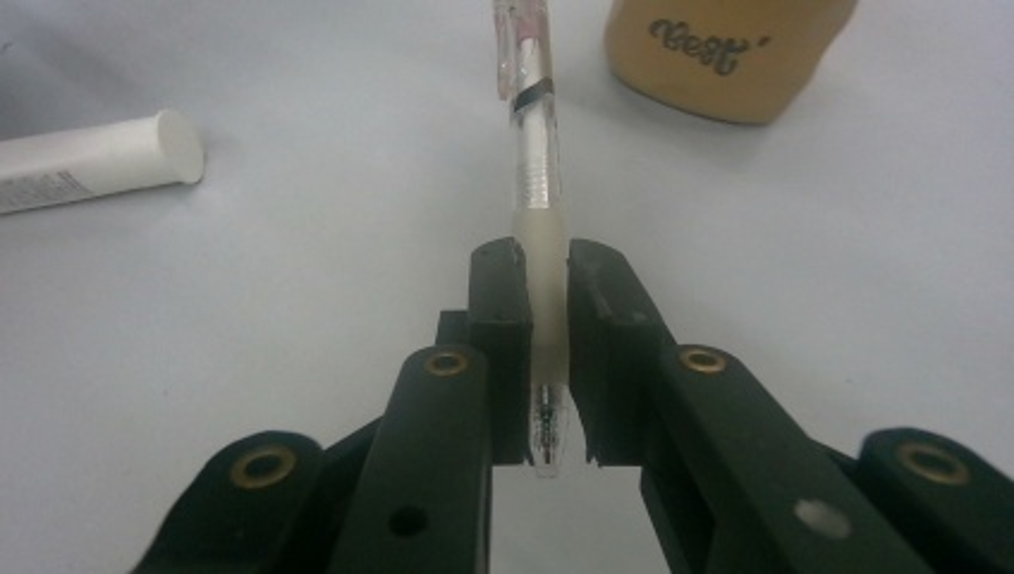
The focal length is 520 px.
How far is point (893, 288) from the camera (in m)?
0.166
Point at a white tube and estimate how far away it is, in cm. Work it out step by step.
Pixel: (87, 161)
Edge pixels: (93, 127), (104, 195)
Apparent size = sqrt((104 - 93)^2 + (195 - 127)^2) = 69 px
True size: about 2.4 cm
Distance = focal length * true size / apparent size = 520 * 2.4 / 69 = 18.1 cm
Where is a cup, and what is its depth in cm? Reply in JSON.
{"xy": [723, 53], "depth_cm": 17.2}
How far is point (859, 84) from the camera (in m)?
0.208
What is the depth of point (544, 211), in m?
0.118
